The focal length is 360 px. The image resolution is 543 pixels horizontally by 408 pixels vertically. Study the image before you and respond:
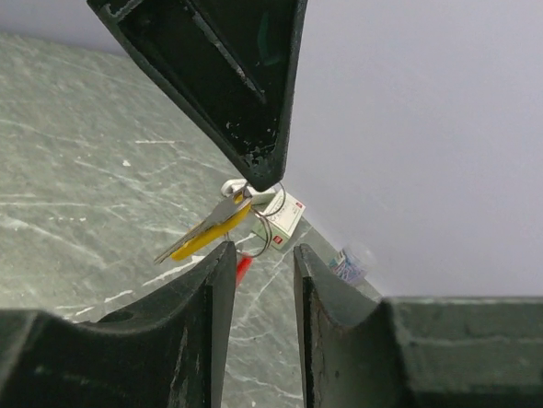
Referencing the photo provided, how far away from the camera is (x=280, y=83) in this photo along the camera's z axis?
0.426ft

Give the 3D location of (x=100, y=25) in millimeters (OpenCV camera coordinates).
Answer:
(-341, -356, 723)

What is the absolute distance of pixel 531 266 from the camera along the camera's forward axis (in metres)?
0.54

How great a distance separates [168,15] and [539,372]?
0.12m

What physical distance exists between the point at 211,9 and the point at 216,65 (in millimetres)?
17

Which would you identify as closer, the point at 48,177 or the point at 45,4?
the point at 48,177

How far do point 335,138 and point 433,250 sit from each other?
26.2cm

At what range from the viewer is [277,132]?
0.14m

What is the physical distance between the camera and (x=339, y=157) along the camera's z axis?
2.198ft

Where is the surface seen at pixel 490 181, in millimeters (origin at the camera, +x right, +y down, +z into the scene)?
(337, -34, 548)

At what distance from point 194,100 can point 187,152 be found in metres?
0.52

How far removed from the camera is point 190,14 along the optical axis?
4.45 inches

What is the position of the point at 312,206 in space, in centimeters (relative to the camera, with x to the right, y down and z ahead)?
(8.1, 0.5, 71.6)

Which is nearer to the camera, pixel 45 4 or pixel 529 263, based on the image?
pixel 529 263

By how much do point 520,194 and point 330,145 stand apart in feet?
1.03

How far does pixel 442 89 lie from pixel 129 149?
48.9 centimetres

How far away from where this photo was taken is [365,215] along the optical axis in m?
0.66

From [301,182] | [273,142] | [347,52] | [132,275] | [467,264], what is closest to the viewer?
[273,142]

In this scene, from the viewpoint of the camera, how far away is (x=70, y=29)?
687 millimetres

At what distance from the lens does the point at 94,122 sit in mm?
541

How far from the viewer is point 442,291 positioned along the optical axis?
615mm

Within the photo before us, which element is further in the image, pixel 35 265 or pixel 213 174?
pixel 213 174

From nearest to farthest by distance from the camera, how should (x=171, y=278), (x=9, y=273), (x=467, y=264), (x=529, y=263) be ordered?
(x=9, y=273), (x=171, y=278), (x=529, y=263), (x=467, y=264)
